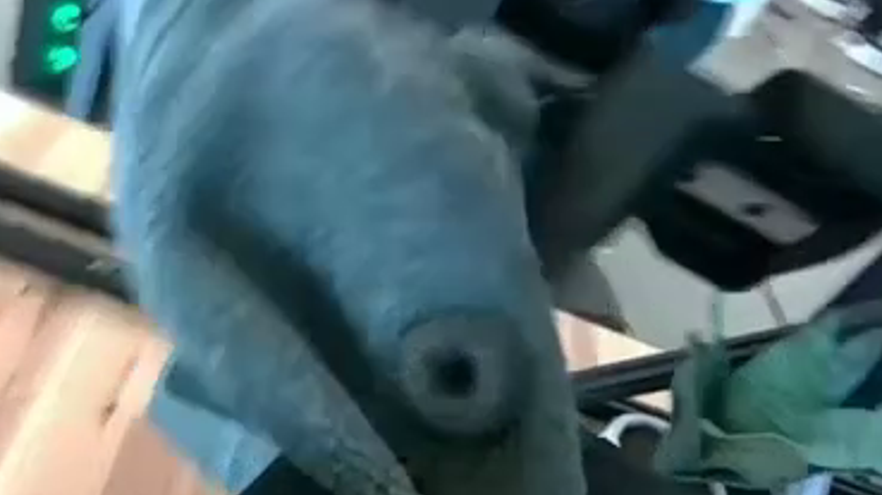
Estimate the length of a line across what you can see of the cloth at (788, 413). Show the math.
Real size ≈ 8.3 cm
Endpoints: (777, 345), (800, 479)
Apparent size = √((800 - 777)² + (479 - 345)²) = 136 px
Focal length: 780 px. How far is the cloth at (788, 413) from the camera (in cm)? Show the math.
Depth = focal length × real size / apparent size = 780 × 8.3 / 136 = 47.6 cm
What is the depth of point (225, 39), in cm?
8.4
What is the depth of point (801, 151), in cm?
17.6
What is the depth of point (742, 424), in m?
0.49
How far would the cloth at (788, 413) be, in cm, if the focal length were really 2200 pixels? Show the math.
Depth = focal length × real size / apparent size = 2200 × 8.3 / 136 = 134.3 cm
